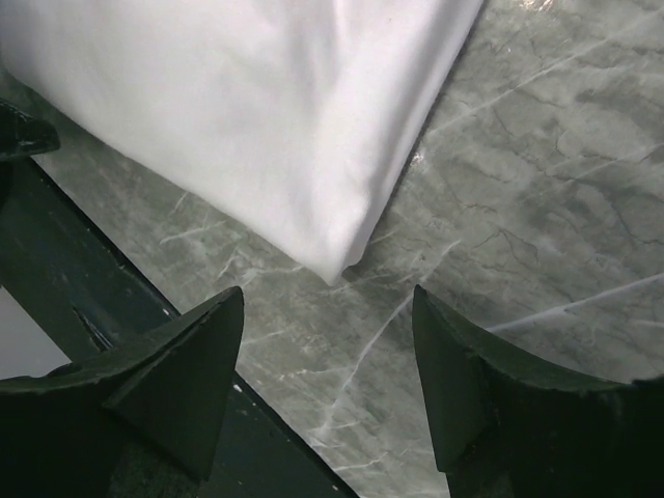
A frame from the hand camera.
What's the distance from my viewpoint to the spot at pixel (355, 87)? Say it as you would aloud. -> One hundred thirty-nine millimetres
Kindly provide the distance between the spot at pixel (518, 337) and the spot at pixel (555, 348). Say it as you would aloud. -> Thirteen millimetres
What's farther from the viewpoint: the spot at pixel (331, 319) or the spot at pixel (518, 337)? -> The spot at pixel (331, 319)
